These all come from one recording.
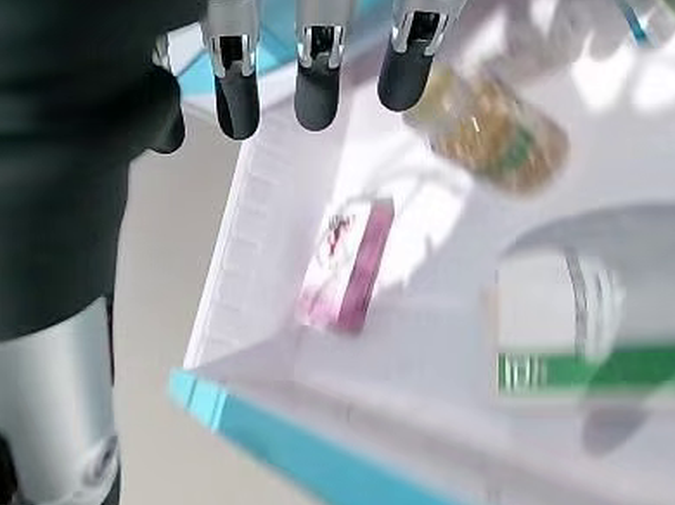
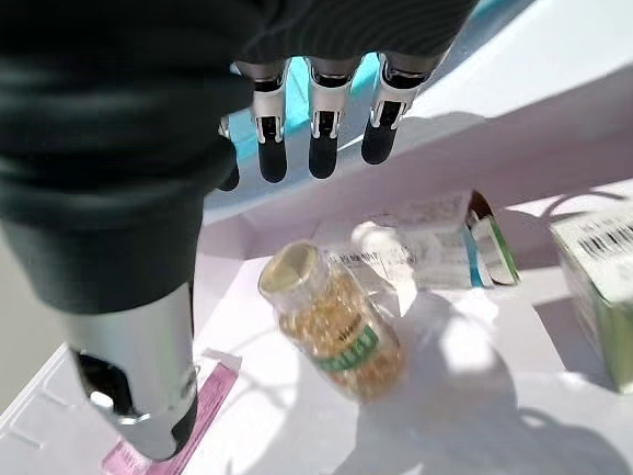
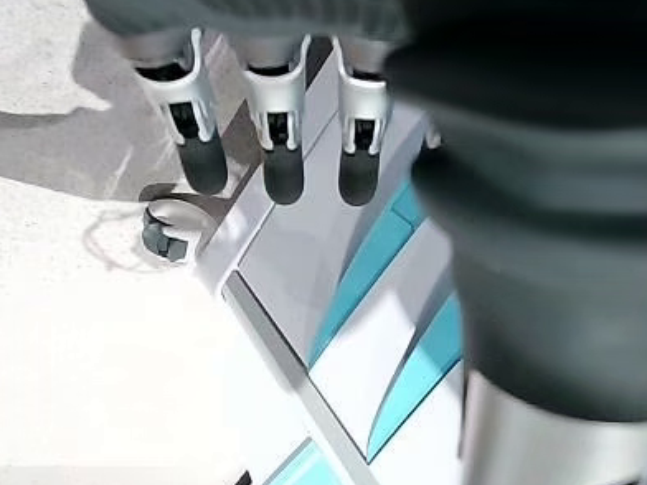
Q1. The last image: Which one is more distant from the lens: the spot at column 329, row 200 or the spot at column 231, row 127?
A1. spot at column 231, row 127

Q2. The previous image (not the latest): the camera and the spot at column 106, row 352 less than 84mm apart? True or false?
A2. True.

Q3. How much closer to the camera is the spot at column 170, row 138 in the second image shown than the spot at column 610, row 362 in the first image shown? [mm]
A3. 221

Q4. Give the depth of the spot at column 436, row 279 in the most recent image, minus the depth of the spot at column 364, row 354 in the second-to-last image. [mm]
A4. 226

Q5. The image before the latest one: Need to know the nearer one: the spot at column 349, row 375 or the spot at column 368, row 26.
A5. spot at column 368, row 26

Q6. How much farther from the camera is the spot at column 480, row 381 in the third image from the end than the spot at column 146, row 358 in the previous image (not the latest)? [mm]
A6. 272

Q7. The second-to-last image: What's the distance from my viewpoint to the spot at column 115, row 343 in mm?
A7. 62

